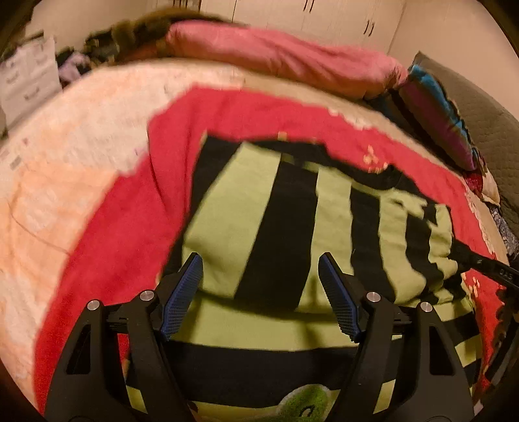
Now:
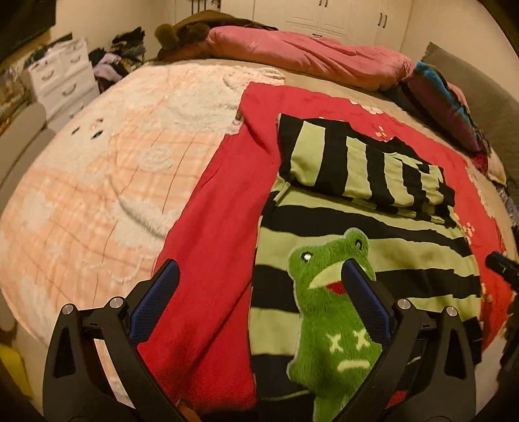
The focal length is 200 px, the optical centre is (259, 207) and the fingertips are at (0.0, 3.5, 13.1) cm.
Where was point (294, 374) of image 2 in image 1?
out of view
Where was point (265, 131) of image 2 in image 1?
[173, 166]
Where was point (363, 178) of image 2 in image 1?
[344, 258]
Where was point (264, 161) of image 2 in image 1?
[155, 232]
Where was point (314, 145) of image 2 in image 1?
[247, 198]
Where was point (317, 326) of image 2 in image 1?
out of view
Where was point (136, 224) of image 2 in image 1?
[16, 313]
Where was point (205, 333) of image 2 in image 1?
out of view
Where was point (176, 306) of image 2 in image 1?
out of view
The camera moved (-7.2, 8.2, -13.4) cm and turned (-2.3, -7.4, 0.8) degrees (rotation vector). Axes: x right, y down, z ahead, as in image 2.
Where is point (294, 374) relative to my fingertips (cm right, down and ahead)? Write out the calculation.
In image 1: out of view, so can't triangulate
Depth by eye ~ 11.9 cm
Right of the camera ~ 2.8 cm
Down from the camera ~ 13.7 cm
Offset = (right, down, depth) - fingertips = (2.8, 13.7, 11.9) - (0.0, 3.5, 13.1) = (2.8, 10.2, -1.2) cm
If I closed now, would that point be between the fingertips? no
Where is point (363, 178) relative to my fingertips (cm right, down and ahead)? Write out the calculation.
In image 1: (344, 258)
Lens distortion: too large to triangulate
Depth by eye ~ 27.4 cm
Right of the camera ~ 15.9 cm
Down from the camera ~ -4.4 cm
Offset = (right, down, depth) - fingertips = (15.9, -4.4, 27.4) - (0.0, 3.5, 13.1) = (15.9, -7.9, 14.3) cm
If I closed now, would that point be between the fingertips? no
